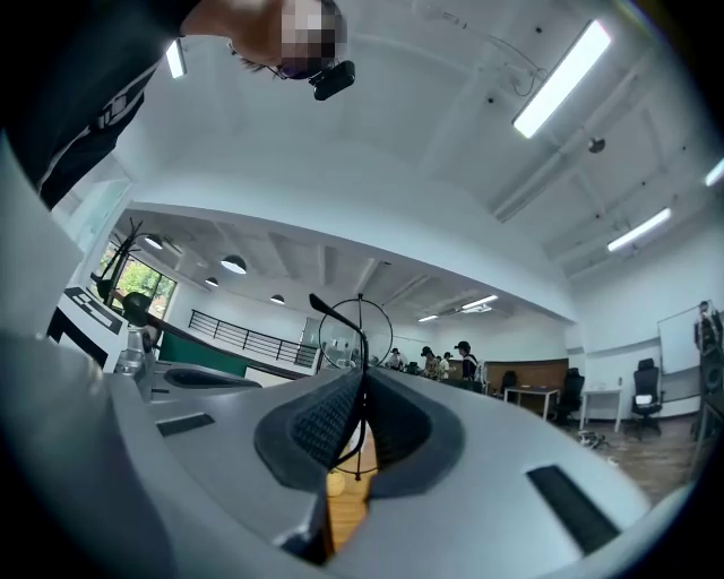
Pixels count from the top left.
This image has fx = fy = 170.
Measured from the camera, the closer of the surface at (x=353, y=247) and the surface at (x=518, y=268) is the surface at (x=353, y=247).
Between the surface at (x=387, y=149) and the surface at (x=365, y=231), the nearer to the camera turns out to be the surface at (x=365, y=231).
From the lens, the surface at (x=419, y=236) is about 1.6 m away.
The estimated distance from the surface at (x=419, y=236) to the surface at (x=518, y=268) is 1.6 m.
